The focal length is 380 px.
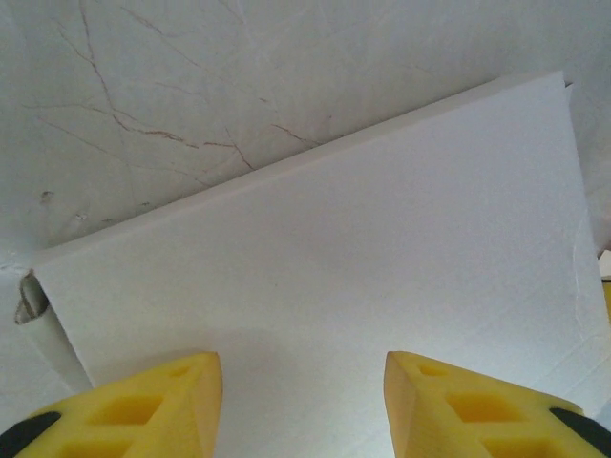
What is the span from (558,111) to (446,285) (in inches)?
3.34

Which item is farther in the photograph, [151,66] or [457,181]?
[457,181]

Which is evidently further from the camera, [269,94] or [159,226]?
[269,94]

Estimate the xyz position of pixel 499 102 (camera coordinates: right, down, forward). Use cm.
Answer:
(7.2, -4.6, 13.4)

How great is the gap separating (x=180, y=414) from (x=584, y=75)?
0.862 feet

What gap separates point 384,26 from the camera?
5.21 inches

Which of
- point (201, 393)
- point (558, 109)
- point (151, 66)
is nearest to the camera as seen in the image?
point (201, 393)

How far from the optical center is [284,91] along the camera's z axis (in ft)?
0.405

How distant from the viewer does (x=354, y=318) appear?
121 millimetres

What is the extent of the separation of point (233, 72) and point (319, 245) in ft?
0.192

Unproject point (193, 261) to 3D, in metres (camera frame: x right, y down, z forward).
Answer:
(-0.028, 0.008, 0.097)

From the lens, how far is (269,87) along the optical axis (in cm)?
12.0

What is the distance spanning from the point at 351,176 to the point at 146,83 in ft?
0.209

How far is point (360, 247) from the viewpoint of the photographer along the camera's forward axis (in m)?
0.118

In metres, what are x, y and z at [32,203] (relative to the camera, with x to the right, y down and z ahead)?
(-0.072, -0.007, 0.100)

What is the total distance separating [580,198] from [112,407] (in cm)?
19.0

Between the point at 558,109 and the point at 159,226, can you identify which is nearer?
the point at 159,226

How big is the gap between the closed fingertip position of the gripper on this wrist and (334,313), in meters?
0.028

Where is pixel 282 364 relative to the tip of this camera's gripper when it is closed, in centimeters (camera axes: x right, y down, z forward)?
(-0.6, 0.5, 2.0)

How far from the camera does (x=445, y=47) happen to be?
0.150 meters

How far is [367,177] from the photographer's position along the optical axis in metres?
0.115

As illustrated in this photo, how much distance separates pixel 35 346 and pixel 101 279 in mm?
50

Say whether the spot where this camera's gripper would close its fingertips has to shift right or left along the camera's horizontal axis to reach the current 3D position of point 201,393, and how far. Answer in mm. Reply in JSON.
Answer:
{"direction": "left", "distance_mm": 21}

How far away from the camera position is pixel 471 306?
0.473ft

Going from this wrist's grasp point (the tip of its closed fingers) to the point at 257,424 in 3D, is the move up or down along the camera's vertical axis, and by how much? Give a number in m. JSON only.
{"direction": "down", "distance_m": 0.024}

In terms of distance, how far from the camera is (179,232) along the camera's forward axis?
9.5cm

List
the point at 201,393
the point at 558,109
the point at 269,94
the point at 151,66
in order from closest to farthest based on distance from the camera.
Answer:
the point at 201,393 → the point at 151,66 → the point at 269,94 → the point at 558,109
